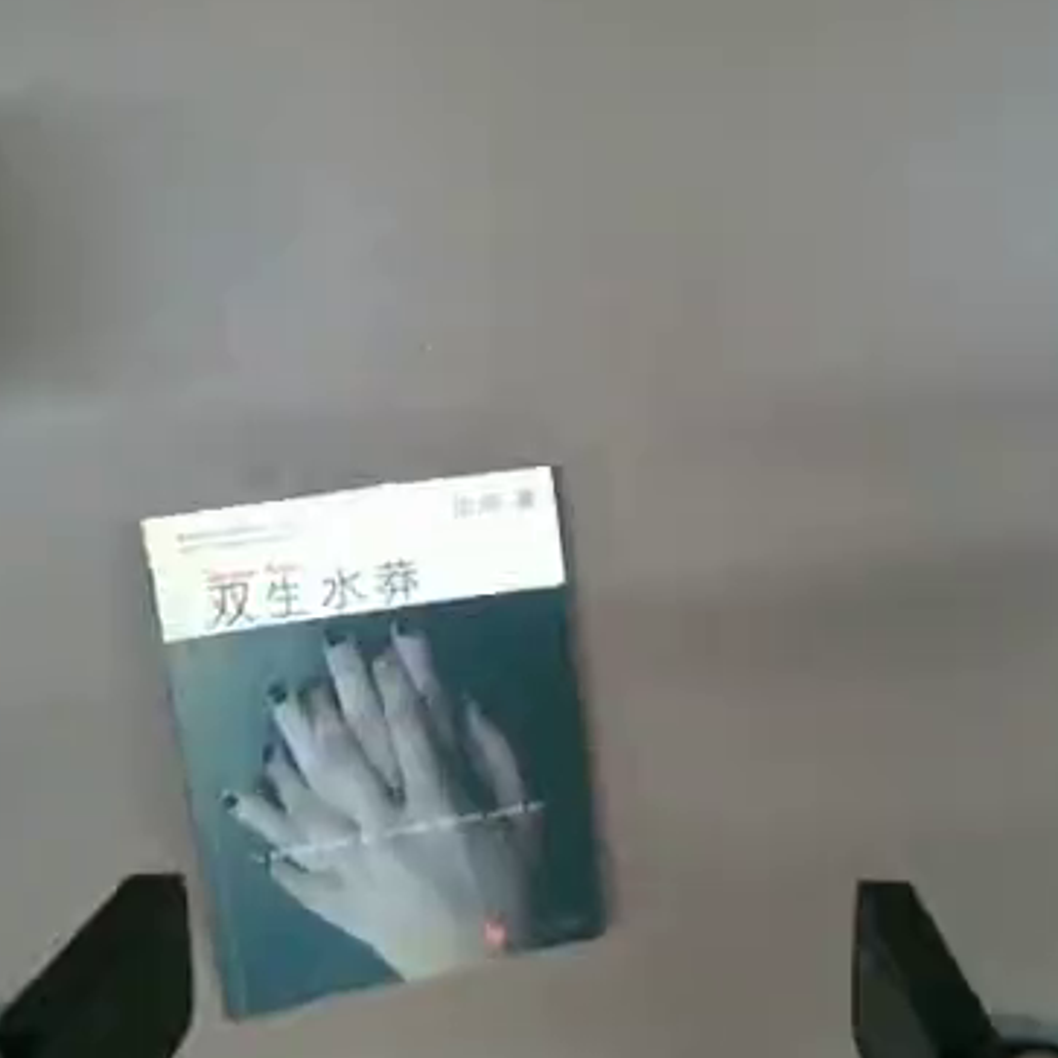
1. Depth of the book from the viewer in cm?
46.7 cm
2. Give your best guess for how wide the book is. (Unit: cm)
16.3 cm
